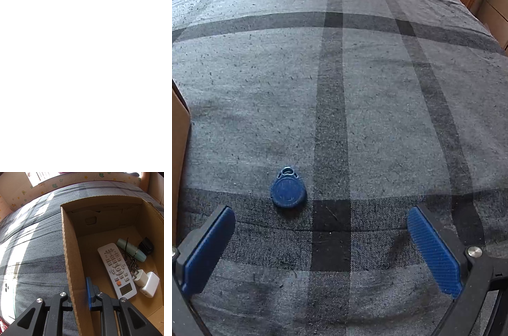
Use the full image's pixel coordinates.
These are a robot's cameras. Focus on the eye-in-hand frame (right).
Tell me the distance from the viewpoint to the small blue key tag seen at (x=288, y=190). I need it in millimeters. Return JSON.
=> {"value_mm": 157}
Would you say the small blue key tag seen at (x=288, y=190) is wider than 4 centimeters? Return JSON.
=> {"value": false}
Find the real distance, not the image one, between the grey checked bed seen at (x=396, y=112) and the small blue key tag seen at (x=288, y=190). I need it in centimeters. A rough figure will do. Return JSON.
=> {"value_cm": 12}
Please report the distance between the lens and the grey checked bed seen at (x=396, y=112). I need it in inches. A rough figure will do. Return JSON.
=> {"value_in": 8}
